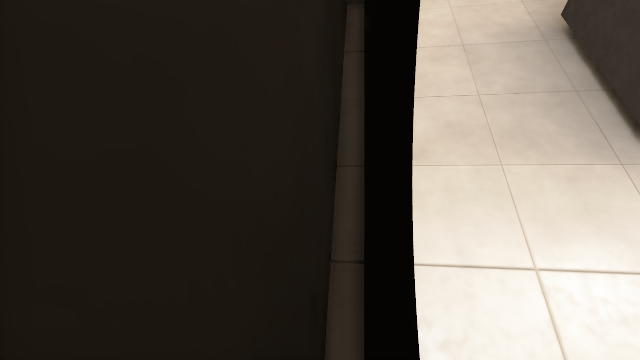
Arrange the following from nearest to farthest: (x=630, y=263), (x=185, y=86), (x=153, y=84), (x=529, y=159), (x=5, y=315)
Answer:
(x=5, y=315) < (x=153, y=84) < (x=185, y=86) < (x=630, y=263) < (x=529, y=159)

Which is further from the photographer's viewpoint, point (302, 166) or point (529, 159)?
point (529, 159)

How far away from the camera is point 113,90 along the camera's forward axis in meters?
0.117

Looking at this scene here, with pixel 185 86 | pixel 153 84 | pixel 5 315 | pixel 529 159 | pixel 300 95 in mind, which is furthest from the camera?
pixel 529 159

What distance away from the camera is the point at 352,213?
956mm

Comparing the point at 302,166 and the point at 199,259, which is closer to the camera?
the point at 199,259

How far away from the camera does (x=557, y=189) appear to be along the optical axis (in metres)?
0.920

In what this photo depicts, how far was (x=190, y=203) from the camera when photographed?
6.67 inches

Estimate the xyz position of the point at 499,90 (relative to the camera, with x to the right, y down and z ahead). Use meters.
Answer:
(0.713, -0.356, 1.191)

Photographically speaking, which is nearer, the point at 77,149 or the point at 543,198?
the point at 77,149

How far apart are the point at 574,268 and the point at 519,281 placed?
0.490ft

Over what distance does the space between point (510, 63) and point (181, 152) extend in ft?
4.926

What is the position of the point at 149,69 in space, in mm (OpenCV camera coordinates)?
(-78, -50, 137)

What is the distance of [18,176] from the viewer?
85mm

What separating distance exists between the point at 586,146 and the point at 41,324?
1334 millimetres

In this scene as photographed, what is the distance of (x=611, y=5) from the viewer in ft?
3.508

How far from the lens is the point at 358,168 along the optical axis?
1054 mm

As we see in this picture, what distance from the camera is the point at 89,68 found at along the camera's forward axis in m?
0.107

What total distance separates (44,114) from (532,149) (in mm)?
1225

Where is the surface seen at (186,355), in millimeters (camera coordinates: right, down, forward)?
(-74, 97, 166)

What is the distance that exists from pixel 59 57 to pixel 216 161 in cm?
10.7

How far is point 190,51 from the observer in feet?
0.556

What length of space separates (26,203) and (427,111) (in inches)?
48.36
